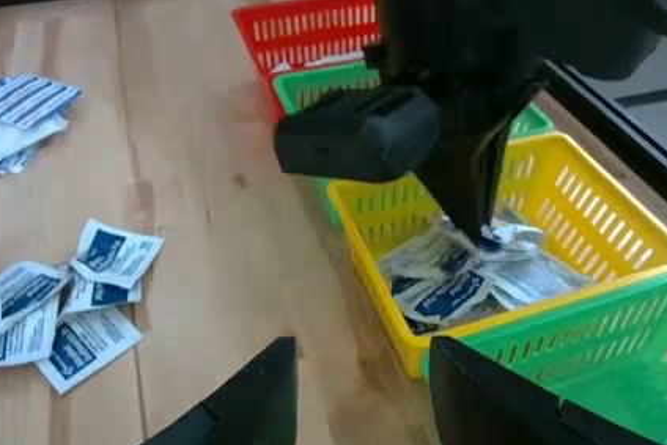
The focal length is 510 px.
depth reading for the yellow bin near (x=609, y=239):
11.2 inches
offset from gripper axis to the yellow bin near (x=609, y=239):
5.8 inches to the right; 0.9 inches down
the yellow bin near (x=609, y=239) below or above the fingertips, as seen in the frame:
above
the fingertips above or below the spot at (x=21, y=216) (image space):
below
